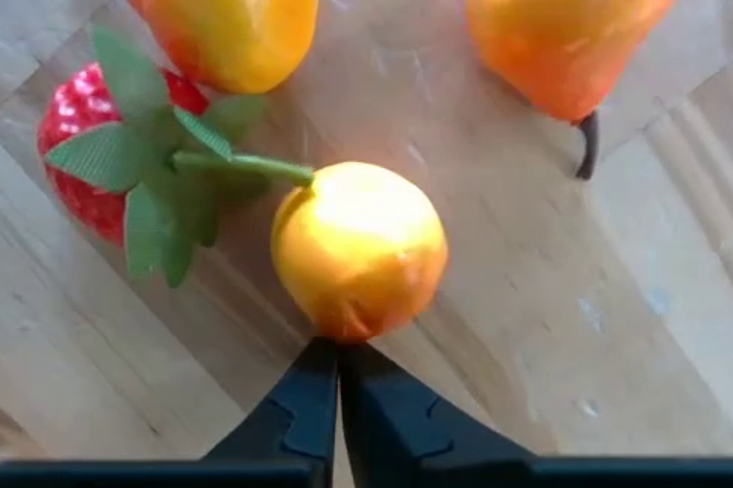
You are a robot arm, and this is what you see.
- Any idea how wide the round orange-yellow fruit is in meters? Number only.
= 0.031
- The round orange-yellow fruit near (358, 247) is how far from the strawberry near (99, 150) in meters? Number only.
= 0.045
- camera to the strawberry distance pls
Report lengths in meters. Number only.
= 0.074
